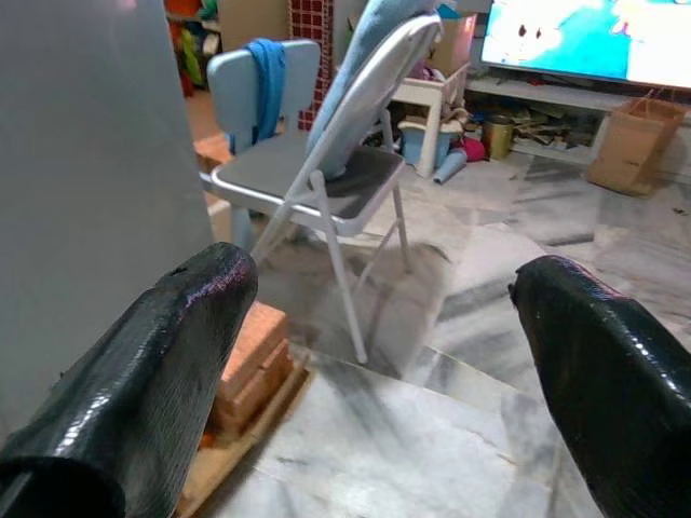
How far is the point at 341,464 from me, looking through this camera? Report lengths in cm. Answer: 87.2 cm
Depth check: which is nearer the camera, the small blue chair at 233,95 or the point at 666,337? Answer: The point at 666,337
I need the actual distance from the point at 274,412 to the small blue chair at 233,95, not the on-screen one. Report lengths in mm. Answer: 734 mm
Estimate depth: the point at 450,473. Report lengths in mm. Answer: 865 mm
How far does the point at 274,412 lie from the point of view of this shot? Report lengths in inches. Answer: 36.5 in
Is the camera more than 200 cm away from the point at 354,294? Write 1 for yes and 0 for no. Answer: 0
